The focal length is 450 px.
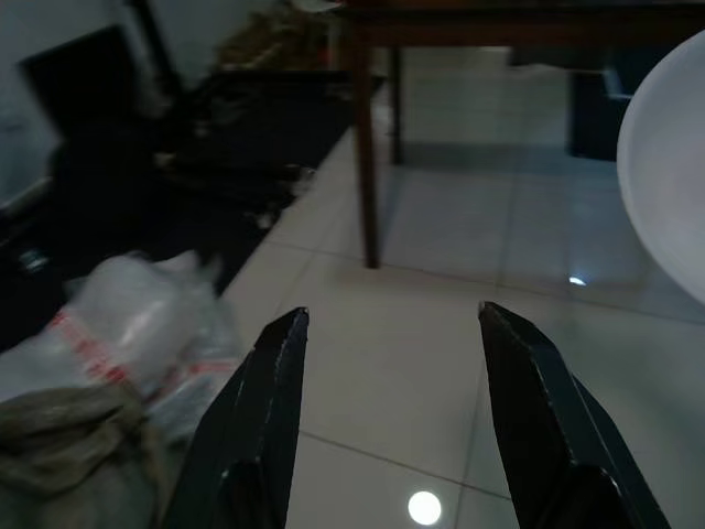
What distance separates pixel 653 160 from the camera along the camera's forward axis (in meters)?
0.187

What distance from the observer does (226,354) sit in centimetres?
108.5

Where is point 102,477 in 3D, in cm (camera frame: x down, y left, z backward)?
(30.1, 35.6, -63.9)

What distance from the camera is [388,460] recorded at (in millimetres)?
884

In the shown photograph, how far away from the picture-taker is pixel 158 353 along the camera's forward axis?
3.007ft

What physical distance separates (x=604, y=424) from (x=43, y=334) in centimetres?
113.3

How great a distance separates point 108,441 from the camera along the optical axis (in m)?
0.662

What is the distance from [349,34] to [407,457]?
0.838 m

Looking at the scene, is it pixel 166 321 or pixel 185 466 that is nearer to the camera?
pixel 185 466

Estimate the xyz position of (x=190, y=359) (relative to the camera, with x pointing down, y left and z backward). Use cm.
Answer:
(21.5, 37.1, -101.7)

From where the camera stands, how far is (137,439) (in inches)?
27.60

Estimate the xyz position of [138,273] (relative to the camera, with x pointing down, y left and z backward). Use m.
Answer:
(0.022, 0.462, -0.964)

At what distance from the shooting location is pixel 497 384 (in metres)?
0.095

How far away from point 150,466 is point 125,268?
1.452ft

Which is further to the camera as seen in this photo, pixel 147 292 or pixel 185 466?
pixel 147 292

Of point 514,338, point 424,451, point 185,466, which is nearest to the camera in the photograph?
point 185,466

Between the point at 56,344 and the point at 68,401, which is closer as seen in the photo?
the point at 68,401

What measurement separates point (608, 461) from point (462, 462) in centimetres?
89.1

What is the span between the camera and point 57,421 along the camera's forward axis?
65.7 cm

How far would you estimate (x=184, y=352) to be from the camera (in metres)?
1.002

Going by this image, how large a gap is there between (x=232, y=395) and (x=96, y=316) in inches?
39.44

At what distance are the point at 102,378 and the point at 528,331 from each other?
3.083 ft

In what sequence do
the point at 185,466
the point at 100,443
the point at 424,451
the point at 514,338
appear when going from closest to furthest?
the point at 185,466
the point at 514,338
the point at 100,443
the point at 424,451
